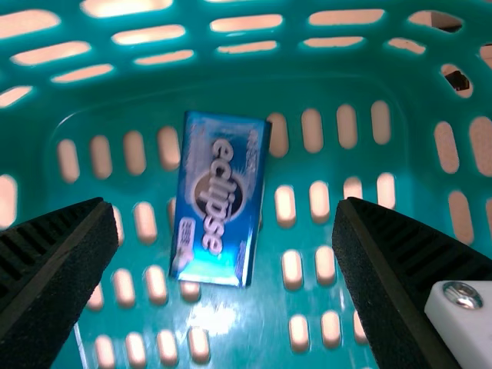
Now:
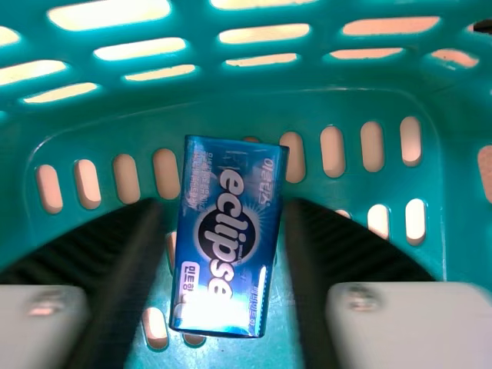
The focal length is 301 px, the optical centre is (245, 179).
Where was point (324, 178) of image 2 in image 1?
[304, 154]
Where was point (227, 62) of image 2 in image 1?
[219, 49]
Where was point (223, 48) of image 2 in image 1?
[215, 35]
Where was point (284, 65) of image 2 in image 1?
[267, 53]
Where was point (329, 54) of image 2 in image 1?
[303, 43]
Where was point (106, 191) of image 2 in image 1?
[116, 164]
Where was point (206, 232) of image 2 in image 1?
[201, 193]
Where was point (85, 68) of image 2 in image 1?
[104, 51]
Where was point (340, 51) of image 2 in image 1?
[312, 40]
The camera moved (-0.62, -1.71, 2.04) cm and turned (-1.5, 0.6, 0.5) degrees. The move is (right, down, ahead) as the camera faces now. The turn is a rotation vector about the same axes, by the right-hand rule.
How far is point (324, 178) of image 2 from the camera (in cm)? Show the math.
In image 1: (304, 154)
Lens distortion: small
Corrected for the turn = (304, 154) rotated by (1.5, -0.6, -0.5) degrees = (301, 146)
Disparity in y = 146 - 178 = -32 px
Pixels from centre = 146 - 179 = -33 px
Depth = (focal length * move down - pixels from centre * move ahead) / disparity = (301 * (-1.71) - (-33) * 2.04) / (-32) = (-514.71 - (-67.32)) / (-32) = -447.39 / (-32) = 14.0 cm
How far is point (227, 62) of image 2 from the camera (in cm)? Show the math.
In image 1: (219, 49)
Lens distortion: small
Corrected for the turn = (219, 49) rotated by (1.5, -0.6, -0.5) degrees = (214, 40)
Disparity in y = 40 - 62 = -22 px
Pixels from centre = 40 - 179 = -139 px
Depth = (focal length * move down - pixels from centre * move ahead) / disparity = (301 * (-1.71) - (-139) * 2.04) / (-22) = (-514.71 - (-283.56)) / (-22) = -231.15 / (-22) = 10.5 cm
